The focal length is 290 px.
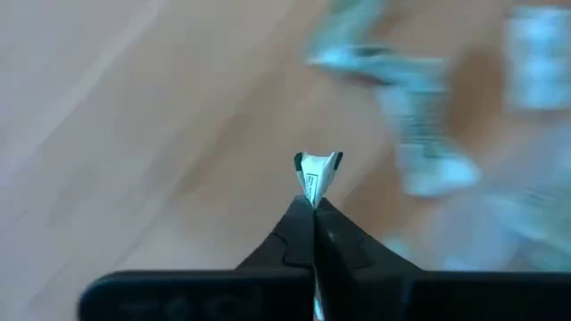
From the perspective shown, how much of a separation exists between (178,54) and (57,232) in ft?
0.359

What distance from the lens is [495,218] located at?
0.540ft

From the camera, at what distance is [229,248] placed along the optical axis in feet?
0.501

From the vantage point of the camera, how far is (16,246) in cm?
14.3

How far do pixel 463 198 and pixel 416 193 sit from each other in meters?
0.029

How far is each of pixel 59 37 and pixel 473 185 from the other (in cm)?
23.4

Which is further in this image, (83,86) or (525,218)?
(525,218)

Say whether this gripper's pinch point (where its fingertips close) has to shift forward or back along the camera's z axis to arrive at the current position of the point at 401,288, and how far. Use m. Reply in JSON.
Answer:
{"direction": "back", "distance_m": 0.070}

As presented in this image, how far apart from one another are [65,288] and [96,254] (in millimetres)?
23

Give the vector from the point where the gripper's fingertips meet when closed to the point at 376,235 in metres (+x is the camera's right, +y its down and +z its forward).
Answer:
(0.039, 0.021, 0.050)

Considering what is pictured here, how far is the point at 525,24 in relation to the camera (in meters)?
0.161

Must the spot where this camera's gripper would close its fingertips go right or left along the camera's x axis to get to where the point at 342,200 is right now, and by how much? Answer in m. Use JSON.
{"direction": "right", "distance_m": 0.020}

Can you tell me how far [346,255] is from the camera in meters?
0.065

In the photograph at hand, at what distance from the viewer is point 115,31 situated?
0.476 feet

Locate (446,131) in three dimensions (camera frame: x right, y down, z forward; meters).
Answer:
(0.090, -0.018, 0.162)

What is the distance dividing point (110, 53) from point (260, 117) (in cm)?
8.2

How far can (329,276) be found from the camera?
0.079 metres

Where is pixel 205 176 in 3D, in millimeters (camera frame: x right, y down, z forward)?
(-43, 7, 151)

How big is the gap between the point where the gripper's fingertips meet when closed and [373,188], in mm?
62

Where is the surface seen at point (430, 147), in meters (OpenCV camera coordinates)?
(0.078, -0.009, 0.156)

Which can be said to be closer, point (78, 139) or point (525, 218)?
point (78, 139)

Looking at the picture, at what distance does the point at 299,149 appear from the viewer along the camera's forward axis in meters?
0.155

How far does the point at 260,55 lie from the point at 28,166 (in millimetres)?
129

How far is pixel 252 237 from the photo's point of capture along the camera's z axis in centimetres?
15.4
